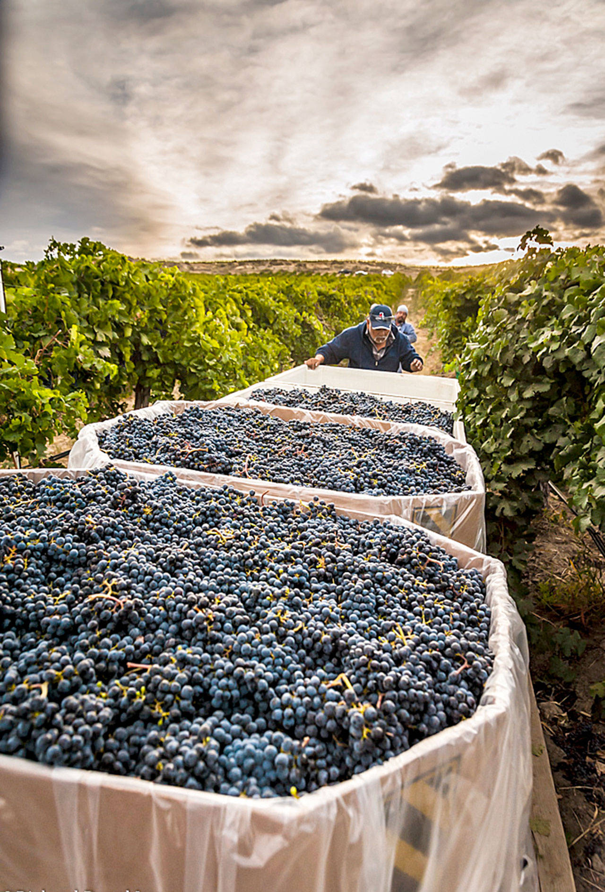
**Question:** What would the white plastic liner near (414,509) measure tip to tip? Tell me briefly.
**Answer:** About 3.9 ft, I think.

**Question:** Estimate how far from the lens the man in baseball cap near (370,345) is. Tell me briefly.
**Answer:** Approximately 13.2 ft.

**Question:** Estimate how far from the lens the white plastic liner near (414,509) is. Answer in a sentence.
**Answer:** It's about 5.8 ft away.

